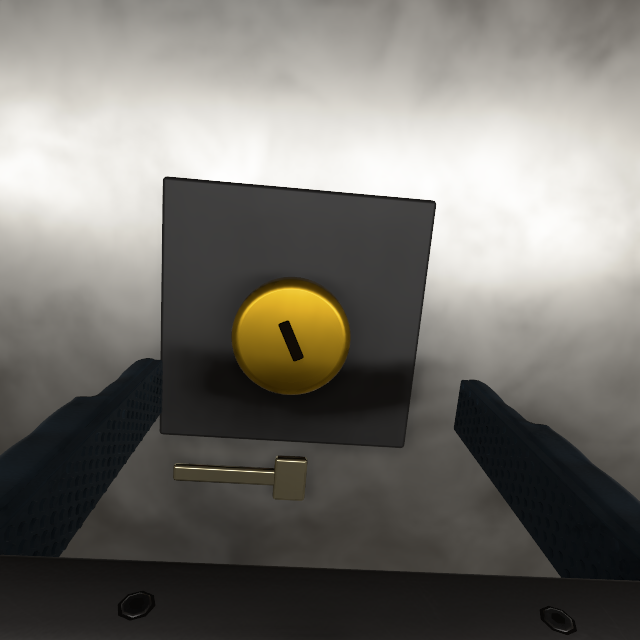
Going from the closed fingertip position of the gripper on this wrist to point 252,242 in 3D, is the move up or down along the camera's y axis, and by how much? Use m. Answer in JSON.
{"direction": "up", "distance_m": 0.070}

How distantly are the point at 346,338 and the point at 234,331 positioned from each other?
4.8 centimetres

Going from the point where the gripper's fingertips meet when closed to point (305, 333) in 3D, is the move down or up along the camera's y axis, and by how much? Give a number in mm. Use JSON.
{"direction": "up", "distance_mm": 27}

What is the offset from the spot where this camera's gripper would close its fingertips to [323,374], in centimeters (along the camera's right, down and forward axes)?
(0.5, -0.9, -0.1)

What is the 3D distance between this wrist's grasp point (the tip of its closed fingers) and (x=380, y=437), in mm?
63

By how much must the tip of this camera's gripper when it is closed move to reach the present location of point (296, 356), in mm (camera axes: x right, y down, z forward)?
(-7, -17, -5)

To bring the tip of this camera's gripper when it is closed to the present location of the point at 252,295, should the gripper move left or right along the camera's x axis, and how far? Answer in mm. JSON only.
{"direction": "left", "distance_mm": 25}

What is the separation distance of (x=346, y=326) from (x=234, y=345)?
0.049 metres

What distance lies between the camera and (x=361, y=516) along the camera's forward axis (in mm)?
270

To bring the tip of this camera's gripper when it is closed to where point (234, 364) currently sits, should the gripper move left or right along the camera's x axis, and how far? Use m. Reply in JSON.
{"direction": "left", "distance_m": 0.040}

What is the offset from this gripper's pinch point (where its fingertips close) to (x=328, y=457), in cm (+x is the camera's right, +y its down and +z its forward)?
(0.8, 4.4, 5.6)

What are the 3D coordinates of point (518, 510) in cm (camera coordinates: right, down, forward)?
(6.3, 6.1, 14.9)

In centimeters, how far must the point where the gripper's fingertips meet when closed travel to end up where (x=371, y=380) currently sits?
4.7

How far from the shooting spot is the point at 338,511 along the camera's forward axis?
0.269 metres

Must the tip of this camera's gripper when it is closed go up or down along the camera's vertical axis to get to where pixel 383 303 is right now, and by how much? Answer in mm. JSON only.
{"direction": "up", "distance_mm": 41}

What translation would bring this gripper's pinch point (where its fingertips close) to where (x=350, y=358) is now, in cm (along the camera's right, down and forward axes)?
(1.9, -1.3, 3.3)

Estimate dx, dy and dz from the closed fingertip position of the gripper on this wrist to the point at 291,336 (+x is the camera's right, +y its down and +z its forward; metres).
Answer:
(-0.009, -0.026, -0.007)

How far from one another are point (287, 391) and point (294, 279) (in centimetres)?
4.9

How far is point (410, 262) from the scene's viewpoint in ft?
0.754

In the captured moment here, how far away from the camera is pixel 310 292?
0.645ft
